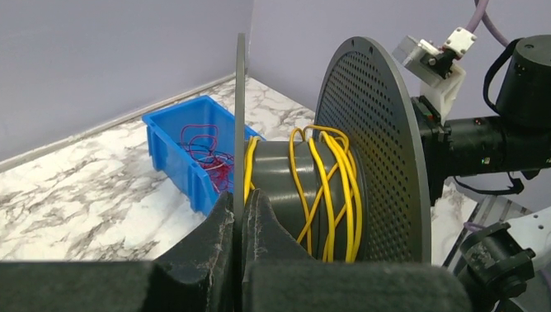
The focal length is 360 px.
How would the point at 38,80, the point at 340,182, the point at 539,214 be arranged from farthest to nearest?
the point at 38,80 > the point at 539,214 > the point at 340,182

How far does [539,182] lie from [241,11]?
81.9 centimetres

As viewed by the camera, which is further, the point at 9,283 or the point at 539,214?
the point at 539,214

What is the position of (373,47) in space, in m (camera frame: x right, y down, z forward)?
(0.045, -0.050, 0.166)

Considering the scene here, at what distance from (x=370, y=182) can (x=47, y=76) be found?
2.347 ft

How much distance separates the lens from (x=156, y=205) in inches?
25.59

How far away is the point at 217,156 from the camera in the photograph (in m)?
0.724

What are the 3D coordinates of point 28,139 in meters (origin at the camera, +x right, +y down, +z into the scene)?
(-0.500, -0.033, 0.699)

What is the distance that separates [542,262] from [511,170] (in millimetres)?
232

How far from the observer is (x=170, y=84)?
3.021ft

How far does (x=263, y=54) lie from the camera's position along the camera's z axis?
106.9 centimetres

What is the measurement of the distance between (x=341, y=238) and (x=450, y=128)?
200mm

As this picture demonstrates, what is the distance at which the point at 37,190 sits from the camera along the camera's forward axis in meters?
0.634

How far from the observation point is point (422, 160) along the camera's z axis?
0.428ft

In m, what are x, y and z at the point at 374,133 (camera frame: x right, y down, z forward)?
(0.043, -0.010, 0.158)

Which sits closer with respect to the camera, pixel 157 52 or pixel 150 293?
pixel 150 293

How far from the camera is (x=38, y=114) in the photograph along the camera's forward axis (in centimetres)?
68.8

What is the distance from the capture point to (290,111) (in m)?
0.966

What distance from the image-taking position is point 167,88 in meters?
0.923

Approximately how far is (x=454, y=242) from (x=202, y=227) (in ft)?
2.325

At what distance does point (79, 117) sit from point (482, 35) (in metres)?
0.842

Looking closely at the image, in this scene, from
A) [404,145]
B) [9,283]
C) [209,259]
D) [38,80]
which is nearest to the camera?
[9,283]

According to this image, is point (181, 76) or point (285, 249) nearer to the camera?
point (285, 249)
